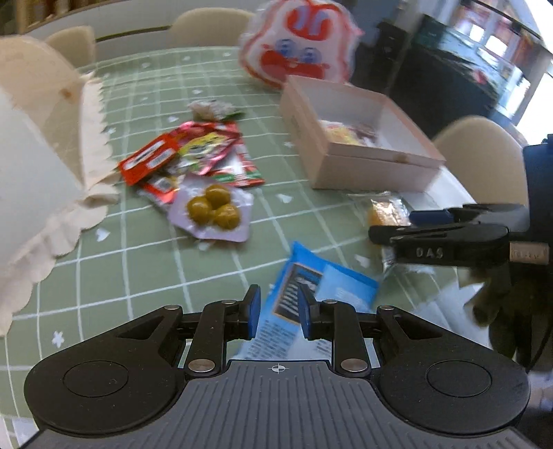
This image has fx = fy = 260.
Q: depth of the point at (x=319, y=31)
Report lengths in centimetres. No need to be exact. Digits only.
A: 36
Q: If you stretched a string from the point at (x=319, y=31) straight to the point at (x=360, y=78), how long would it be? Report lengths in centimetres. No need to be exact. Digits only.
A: 201
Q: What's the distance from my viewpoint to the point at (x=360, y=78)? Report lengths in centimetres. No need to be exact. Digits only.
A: 197
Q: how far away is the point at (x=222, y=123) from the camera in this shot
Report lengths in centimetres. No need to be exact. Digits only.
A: 35
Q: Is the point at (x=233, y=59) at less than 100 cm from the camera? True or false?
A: true
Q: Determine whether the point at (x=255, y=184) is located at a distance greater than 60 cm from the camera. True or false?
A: false
